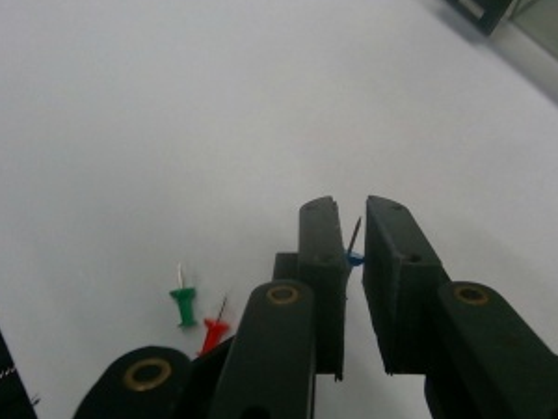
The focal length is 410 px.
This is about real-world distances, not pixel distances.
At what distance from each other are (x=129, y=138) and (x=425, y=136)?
0.397ft

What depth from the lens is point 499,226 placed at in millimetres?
136

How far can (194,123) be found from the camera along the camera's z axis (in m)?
0.172

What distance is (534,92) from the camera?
0.489 ft

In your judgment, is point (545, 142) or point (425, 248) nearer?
point (425, 248)

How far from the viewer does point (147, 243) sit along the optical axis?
159mm

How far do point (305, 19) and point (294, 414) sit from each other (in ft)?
0.559

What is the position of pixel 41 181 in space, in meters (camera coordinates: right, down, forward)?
(-0.098, -0.012, 0.176)

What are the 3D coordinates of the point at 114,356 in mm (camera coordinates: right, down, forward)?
(-58, 52, 148)

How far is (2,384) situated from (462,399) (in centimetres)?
18.4

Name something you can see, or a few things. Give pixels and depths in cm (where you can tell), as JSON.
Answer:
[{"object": "green pushpin", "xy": [183, 304], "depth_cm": 14.5}, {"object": "blue pushpin", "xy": [352, 252]}]

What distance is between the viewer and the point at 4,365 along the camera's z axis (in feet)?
0.565

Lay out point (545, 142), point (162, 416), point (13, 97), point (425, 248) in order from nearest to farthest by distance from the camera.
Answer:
point (162, 416) < point (425, 248) < point (545, 142) < point (13, 97)

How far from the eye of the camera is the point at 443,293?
0.225ft

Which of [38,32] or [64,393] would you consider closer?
[64,393]

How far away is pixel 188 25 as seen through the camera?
18.9 centimetres

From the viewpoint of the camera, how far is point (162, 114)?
176 mm

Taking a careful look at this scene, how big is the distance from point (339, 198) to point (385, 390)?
2.66 inches
